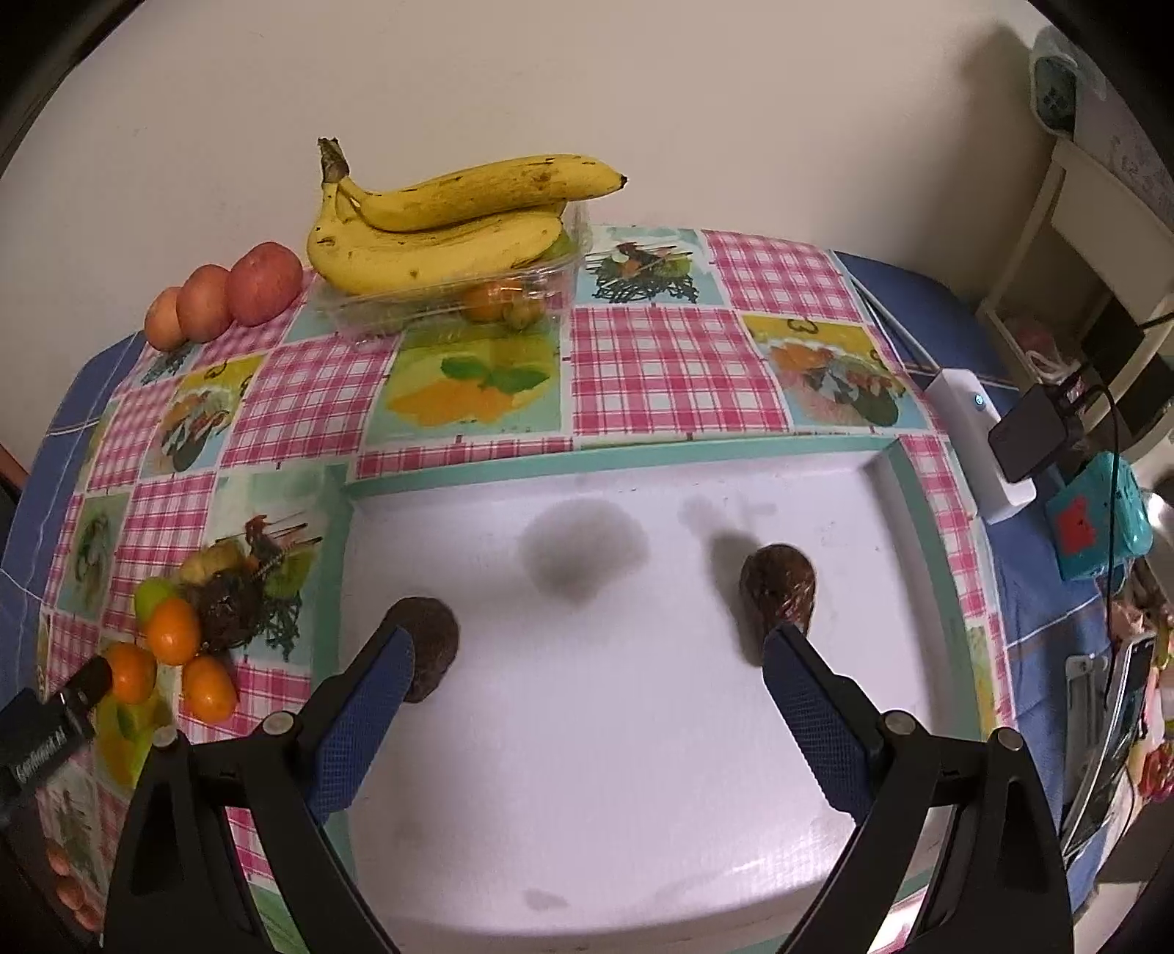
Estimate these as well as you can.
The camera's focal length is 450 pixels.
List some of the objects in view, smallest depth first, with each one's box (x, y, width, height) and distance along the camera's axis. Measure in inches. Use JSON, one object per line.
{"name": "white tray", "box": [341, 452, 632, 500], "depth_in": 6.6}
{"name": "yellow banana", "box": [307, 143, 255, 152], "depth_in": 8.8}
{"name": "yellow banana", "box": [340, 155, 286, 77], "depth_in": 9.2}
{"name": "clear plastic container", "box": [307, 203, 285, 141], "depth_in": 10.2}
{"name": "small orange fruit", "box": [462, 283, 60, 41], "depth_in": 10.3}

